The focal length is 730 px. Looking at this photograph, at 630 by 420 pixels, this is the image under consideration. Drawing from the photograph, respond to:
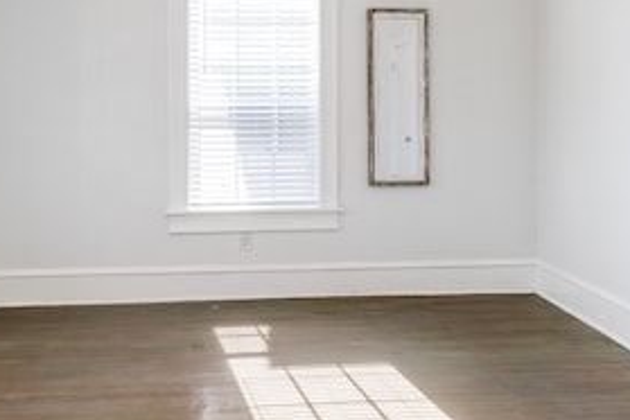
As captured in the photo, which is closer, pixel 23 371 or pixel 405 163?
pixel 23 371

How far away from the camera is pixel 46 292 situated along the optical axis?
469 centimetres

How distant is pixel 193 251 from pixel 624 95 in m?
2.76

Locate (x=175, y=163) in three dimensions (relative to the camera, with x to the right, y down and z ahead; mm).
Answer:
(-911, -310, 4679)

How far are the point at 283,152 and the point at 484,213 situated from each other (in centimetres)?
144

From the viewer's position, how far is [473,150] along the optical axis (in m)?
4.96

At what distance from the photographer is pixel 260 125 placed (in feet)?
15.7

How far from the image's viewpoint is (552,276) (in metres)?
4.88

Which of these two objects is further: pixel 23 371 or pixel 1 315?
pixel 1 315

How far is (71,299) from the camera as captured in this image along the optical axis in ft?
15.5

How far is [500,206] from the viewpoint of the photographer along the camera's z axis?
5047mm

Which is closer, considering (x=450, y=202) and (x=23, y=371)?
(x=23, y=371)

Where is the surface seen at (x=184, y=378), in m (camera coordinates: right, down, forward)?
(-0.61, 0.77, 3.50)

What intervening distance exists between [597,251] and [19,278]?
3.53 metres

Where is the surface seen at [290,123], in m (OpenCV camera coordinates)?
(-0.17, -0.59, 4.81)

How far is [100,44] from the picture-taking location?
14.8 feet

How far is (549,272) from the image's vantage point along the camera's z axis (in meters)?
4.91

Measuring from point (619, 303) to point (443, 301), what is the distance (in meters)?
1.15

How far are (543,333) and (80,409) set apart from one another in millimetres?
2524

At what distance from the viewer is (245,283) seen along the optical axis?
16.0 feet

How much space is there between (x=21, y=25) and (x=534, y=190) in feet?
11.7
